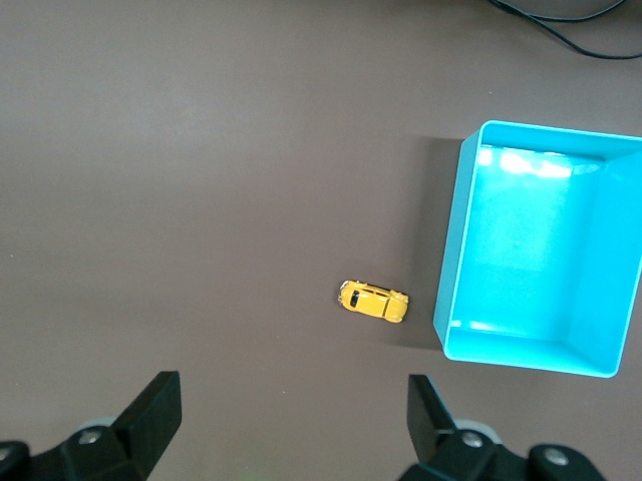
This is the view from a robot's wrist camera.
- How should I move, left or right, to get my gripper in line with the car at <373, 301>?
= right
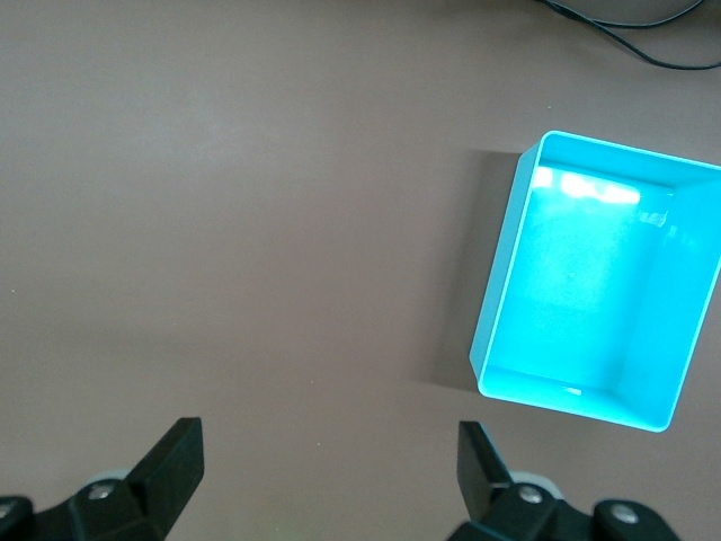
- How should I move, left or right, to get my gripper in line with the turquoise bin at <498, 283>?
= right
